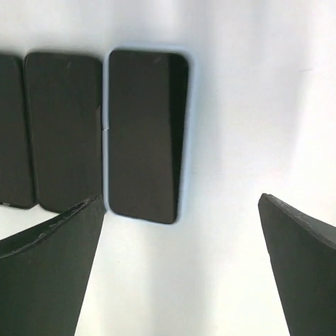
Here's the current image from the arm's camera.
**How far off is the phone located at (145, 136) from whoever took this picture?
(A) 9 inches
(B) 2 inches
(C) 6 inches
(D) 3 inches**
A

**What would you say the width of the phone located at (145, 136) is?
(A) 3 inches
(B) 6 inches**
A

**If you measured the phone located at (145, 136) with a tape, what would you get along its longest side?
(A) 2 inches
(B) 6 inches
(C) 11 inches
(D) 3 inches**
B

